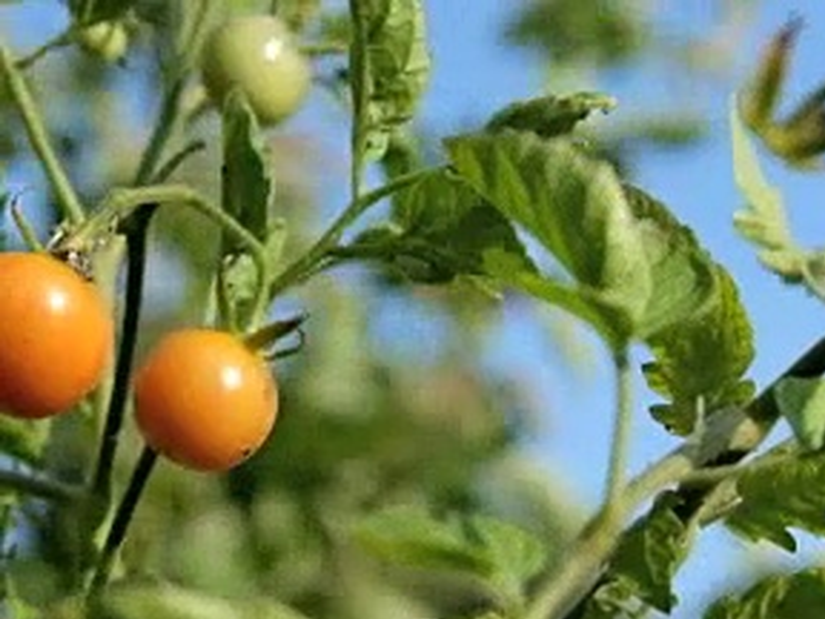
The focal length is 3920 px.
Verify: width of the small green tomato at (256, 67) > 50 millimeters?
No.

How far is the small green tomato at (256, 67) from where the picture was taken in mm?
775 millimeters.

